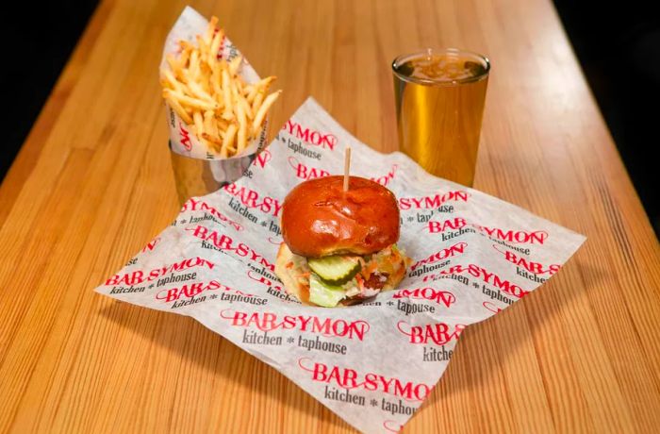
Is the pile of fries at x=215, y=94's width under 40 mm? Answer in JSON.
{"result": false}

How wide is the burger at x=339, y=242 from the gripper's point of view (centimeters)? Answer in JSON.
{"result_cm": 10.8}

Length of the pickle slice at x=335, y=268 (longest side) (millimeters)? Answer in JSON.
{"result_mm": 41}

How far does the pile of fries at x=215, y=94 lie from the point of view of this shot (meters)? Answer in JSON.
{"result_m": 1.097}

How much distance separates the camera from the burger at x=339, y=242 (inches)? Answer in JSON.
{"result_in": 38.1}

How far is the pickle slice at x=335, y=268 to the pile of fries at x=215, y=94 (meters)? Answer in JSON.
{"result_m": 0.222}

